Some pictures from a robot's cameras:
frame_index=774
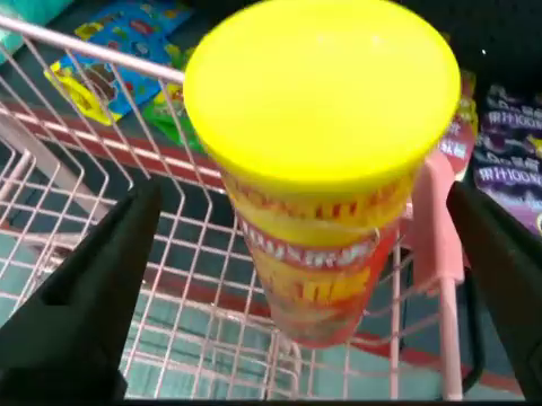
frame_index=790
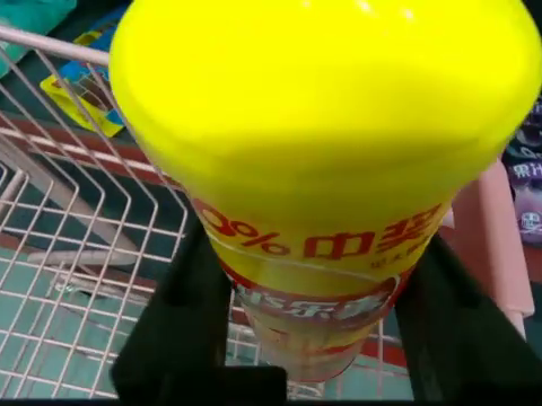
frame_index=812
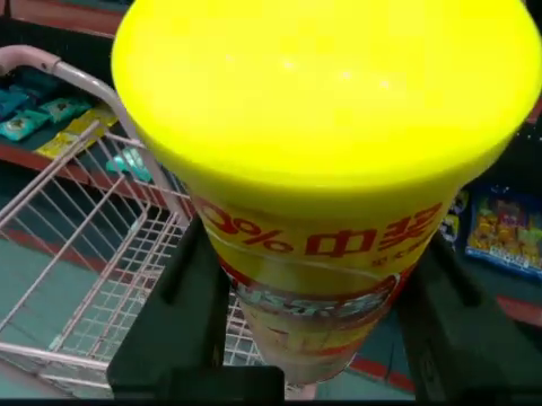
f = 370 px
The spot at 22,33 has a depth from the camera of 1090 mm.
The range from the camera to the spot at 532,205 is 829 mm.
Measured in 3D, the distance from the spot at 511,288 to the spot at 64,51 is 1300 mm.
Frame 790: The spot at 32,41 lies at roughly 189 mm from the camera.
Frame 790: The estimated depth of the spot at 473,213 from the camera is 151 mm.
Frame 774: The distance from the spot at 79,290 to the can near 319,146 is 64 mm.
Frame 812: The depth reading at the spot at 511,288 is 715 mm.
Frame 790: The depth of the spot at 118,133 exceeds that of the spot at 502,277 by 296 mm.
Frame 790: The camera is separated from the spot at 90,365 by 805 mm.
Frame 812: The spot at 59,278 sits 1328 mm from the camera.
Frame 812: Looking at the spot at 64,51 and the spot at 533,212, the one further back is the spot at 64,51.
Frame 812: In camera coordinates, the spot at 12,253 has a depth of 1438 mm.
